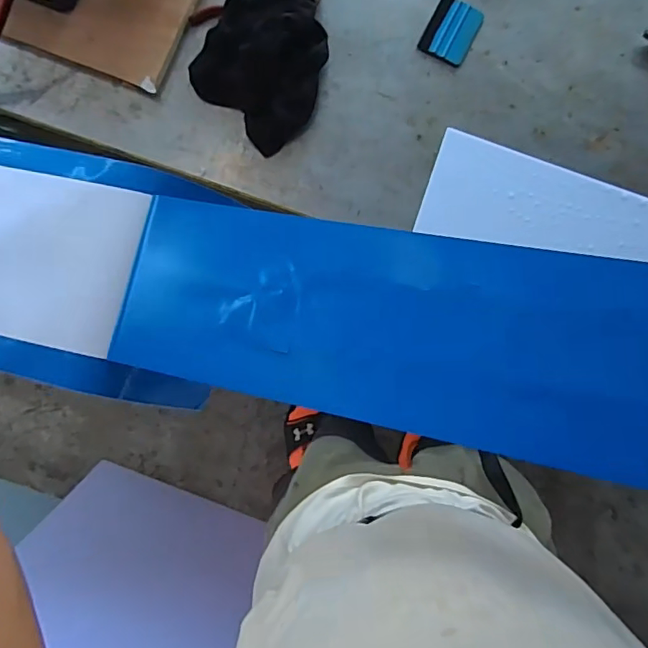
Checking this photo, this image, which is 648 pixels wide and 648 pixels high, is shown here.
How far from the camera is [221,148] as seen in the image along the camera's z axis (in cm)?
74.6

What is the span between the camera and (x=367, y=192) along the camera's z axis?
0.741 meters

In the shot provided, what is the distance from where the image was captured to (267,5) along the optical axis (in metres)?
0.673

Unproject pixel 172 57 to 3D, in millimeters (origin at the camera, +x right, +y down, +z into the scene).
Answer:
(-217, -384, 742)

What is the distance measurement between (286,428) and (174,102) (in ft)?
2.965

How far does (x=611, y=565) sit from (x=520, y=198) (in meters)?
1.219

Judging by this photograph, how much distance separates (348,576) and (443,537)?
0.280 ft

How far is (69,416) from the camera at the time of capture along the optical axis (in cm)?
145.7

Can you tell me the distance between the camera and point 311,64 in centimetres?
70.6

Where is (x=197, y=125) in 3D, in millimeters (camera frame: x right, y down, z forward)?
(-180, -285, 743)

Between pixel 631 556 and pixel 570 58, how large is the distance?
1343 mm

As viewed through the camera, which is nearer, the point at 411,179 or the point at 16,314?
the point at 16,314

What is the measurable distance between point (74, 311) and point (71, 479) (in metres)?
1.141

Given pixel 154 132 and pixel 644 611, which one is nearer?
pixel 154 132

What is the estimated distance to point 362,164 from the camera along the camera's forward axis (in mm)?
741

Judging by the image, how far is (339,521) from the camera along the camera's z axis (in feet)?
1.756

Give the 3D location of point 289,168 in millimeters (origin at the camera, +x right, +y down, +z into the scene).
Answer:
(-49, -227, 746)

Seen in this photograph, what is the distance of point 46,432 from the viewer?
145.5 centimetres

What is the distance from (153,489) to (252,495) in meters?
0.261

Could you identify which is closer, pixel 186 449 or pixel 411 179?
pixel 411 179

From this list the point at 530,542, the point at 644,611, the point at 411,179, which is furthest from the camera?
the point at 644,611

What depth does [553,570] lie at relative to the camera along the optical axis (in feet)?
1.329

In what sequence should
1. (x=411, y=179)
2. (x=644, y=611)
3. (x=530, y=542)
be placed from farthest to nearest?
(x=644, y=611), (x=411, y=179), (x=530, y=542)
